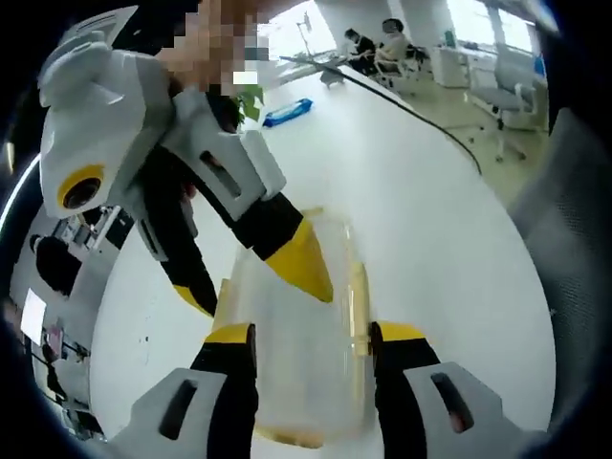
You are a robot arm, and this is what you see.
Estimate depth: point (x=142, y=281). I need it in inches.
14.0
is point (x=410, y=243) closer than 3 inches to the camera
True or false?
false
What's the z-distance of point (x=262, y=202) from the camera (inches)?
3.7
